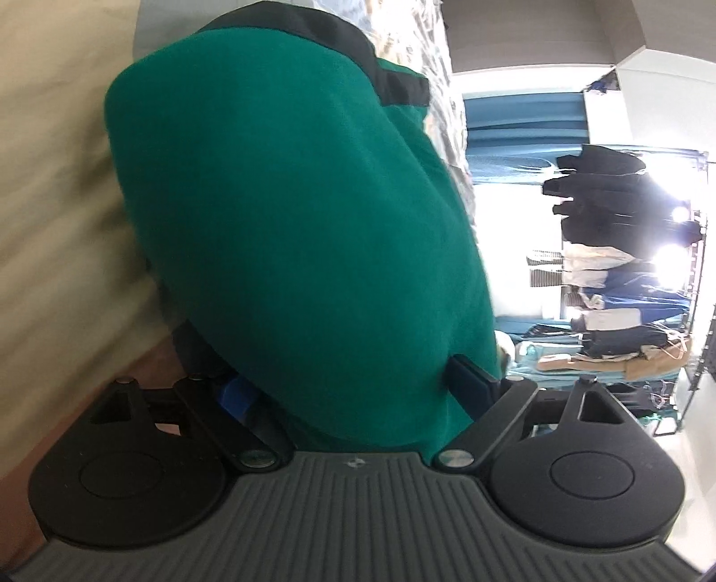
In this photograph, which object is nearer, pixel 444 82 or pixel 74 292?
pixel 74 292

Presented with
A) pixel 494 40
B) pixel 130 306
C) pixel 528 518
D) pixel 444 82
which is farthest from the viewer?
pixel 494 40

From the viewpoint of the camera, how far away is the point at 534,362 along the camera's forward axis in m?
1.637

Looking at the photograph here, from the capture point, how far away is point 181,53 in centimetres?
6.7

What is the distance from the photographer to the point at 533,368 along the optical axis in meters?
1.576

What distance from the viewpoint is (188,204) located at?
0.082 metres

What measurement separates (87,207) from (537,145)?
89.44 inches

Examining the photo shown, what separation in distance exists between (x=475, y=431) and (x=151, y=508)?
70 millimetres

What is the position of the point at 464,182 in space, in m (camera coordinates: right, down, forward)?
(0.273, -0.253, 0.799)

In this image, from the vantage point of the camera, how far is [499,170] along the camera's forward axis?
4.766 feet

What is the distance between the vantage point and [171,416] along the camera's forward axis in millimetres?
81

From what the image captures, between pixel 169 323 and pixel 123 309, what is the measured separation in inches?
0.84

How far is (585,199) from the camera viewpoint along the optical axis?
3.995ft

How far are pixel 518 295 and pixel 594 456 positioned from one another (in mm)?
2600

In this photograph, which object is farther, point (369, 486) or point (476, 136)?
point (476, 136)

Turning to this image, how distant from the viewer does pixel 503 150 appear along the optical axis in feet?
6.217

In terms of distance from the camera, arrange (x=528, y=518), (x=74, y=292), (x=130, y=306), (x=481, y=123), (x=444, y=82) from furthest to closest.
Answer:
(x=481, y=123)
(x=444, y=82)
(x=130, y=306)
(x=74, y=292)
(x=528, y=518)

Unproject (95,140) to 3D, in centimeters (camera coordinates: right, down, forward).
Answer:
(-8.6, -4.7, 7.8)

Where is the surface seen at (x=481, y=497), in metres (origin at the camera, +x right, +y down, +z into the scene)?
(0.022, 0.038, 0.048)

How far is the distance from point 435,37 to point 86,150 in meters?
0.823

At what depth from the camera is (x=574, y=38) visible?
916 mm

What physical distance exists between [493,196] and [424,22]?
1.780 meters

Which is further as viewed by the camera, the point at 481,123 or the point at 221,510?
the point at 481,123
